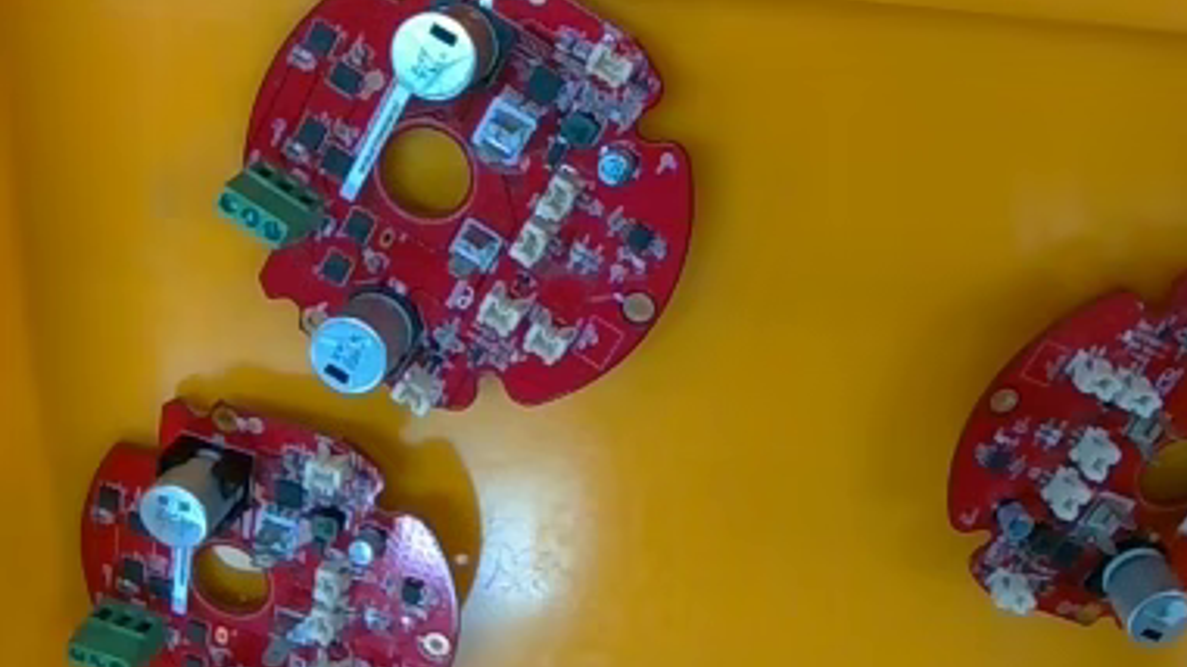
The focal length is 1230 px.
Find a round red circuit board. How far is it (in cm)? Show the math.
Pixel: (328, 637)
Endpoints: (83, 522), (456, 622)
Apparent span = √((456 − 83)² + (622 − 522)²) = 386 px
Real span ≈ 9.0 cm
Depth = focal length × real span / apparent span = 1230 × 9.0 / 386 = 28.7 cm
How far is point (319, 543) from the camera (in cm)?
27.0
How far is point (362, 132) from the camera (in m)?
0.244
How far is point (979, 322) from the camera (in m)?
0.265
